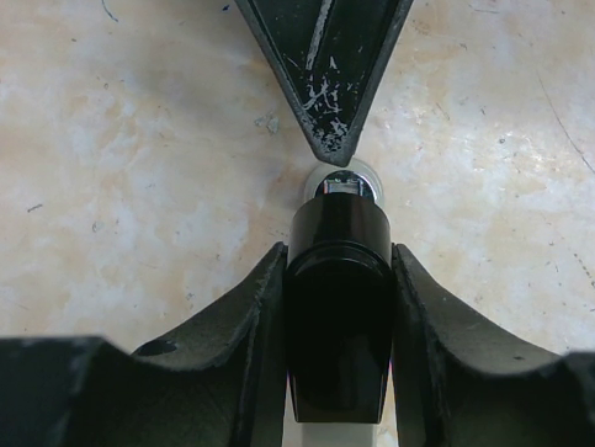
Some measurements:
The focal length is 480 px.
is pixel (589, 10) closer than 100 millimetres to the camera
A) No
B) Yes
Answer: A) No
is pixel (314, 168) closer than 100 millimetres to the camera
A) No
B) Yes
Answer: A) No
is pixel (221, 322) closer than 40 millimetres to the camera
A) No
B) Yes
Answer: A) No
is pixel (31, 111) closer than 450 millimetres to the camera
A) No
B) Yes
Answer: B) Yes
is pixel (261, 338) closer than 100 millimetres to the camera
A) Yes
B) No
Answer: A) Yes
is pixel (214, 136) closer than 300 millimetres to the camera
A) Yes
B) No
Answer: A) Yes
